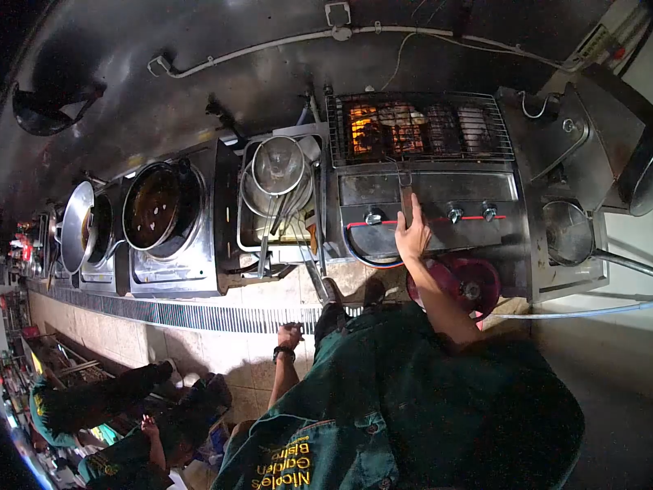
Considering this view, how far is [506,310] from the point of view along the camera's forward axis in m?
1.26

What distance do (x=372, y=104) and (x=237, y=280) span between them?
2.540 feet

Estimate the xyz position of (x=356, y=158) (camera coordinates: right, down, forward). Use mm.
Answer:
(77, -232, 645)

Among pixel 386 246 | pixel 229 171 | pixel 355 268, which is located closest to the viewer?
pixel 386 246

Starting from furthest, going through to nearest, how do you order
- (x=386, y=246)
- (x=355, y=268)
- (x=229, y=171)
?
(x=355, y=268)
(x=229, y=171)
(x=386, y=246)

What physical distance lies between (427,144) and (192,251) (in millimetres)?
856

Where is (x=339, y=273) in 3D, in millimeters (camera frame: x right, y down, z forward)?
(75, 165, 1458)

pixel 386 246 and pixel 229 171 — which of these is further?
pixel 229 171

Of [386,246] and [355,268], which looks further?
[355,268]

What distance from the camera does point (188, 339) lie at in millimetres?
1526

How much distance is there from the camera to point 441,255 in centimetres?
80.9

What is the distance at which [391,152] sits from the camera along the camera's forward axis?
0.62 meters

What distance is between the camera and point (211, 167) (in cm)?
83.7

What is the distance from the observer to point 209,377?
4.480 feet

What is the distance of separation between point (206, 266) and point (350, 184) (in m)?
0.56

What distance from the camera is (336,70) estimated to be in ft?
2.98

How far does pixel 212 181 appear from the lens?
0.83 metres

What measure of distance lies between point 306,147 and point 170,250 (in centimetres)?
63.4

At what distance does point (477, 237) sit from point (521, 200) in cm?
20.8

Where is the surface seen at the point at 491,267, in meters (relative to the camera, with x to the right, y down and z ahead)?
(0.579, 0.079, 0.745)

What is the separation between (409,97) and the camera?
2.131 feet

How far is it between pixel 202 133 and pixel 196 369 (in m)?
1.54

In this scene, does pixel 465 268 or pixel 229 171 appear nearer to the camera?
pixel 465 268
